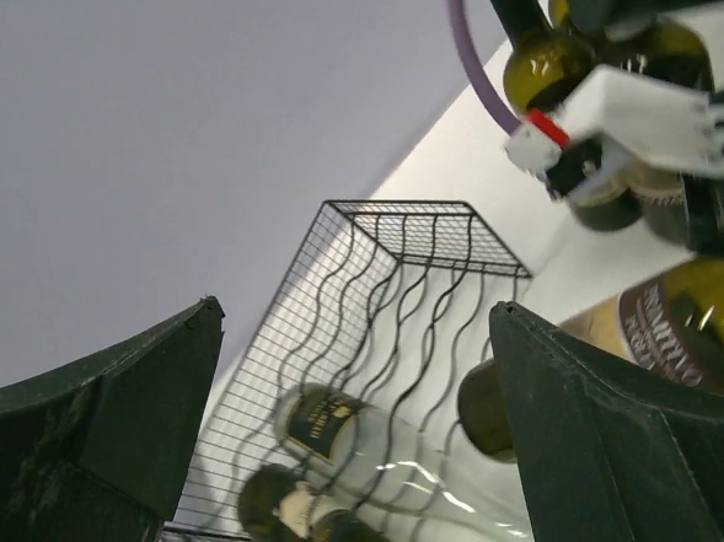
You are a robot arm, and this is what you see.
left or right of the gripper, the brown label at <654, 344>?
right

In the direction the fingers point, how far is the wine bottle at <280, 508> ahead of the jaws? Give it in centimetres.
2.3cm

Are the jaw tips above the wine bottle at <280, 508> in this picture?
yes

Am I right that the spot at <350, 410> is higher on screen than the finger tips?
no

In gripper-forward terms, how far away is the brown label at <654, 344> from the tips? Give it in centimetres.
3.5cm

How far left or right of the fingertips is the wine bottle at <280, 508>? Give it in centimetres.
8.5cm to the left

